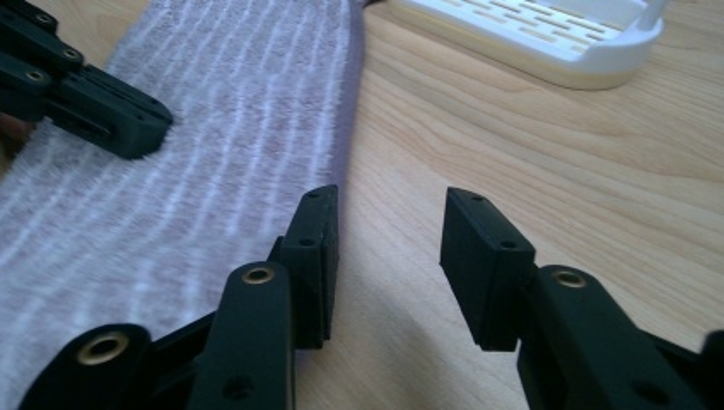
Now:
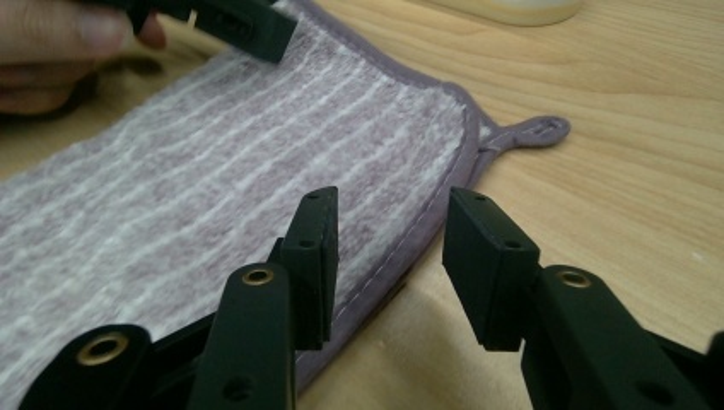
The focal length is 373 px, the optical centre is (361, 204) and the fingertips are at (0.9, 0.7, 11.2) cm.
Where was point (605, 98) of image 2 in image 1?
[661, 180]
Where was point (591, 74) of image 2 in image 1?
[646, 151]
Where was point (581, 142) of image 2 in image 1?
[633, 229]
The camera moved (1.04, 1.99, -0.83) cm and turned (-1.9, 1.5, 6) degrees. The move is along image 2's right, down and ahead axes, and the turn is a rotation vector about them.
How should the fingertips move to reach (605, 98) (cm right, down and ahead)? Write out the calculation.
Match in image 1: (661, 180)
Lens distortion: small
Without the rotation = (661, 180) rotated by (1.9, -1.5, -6) degrees = (642, 138)
Shift in y = 138 - 98 = 40 px
Pixels from centre = 138 - 204 = -66 px
Depth = (focal length · move down - pixels from centre · move ahead) / shift = (373 · 1.99 - (-66) · (-0.83)) / 40 = (742.27 - 54.78) / 40 = 687.49 / 40 = 17.2 cm
Right of the camera ≈ 11.4 cm
Down from the camera ≈ -5.0 cm
Offset = (right, down, depth) - fingertips = (11.4, -5.0, 17.2) - (0.9, 0.7, 11.2) = (10.5, -5.7, 6.0) cm
Would closing now pinch that exact spot? no
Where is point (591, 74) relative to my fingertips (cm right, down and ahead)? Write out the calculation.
Match in image 1: (646, 151)
Lens distortion: small
Without the rotation = (646, 151) rotated by (1.9, -1.5, -6) degrees = (625, 111)
Shift in y = 111 - 74 = 37 px
Pixels from centre = 111 - 204 = -93 px
Depth = (focal length · move down - pixels from centre · move ahead) / shift = (373 · 1.99 - (-93) · (-0.83)) / 37 = (742.27 - 77.19) / 37 = 665.08 / 37 = 18.0 cm
Right of the camera ≈ 11.3 cm
Down from the camera ≈ -6.4 cm
Offset = (right, down, depth) - fingertips = (11.3, -6.4, 18.0) - (0.9, 0.7, 11.2) = (10.4, -7.1, 6.8) cm
Would closing now pinch that exact spot? no
